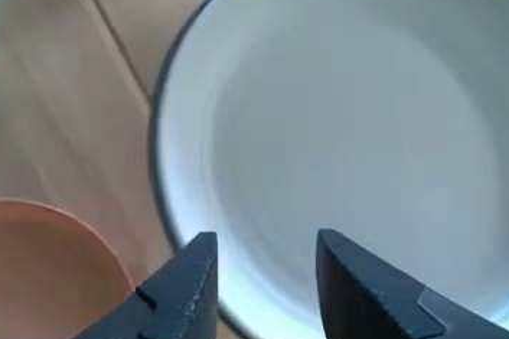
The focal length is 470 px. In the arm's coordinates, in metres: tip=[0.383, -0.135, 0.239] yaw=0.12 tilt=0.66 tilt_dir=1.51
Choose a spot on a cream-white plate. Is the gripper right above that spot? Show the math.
Cream-white plate: at (405, 157)
Going straight down, the gripper lands at: (230, 272)
Error right in the picture ≈ 0.085 m
Error up in the picture ≈ 0.054 m
Picture right, in the arm's axes = (cos(yaw), sin(yaw)) = (cos(0.12), sin(0.12)) = (0.993, 0.120)
Picture up, in the arm's axes = (-sin(yaw), cos(yaw)) = (-0.120, 0.993)
Move = error right × picture right + error up × picture up = 0.085 × (0.993, 0.120) + 0.054 × (-0.120, 0.993) = (0.078, 0.064) m
Goal = tip + move = (0.383, -0.135) + (0.078, 0.064) = (0.461, -0.071) m
Length of the move = √(0.078² + 0.064²) = 0.101 m
Lined up (within 0.02 m)? 0.101 ≥ 0.02, so no
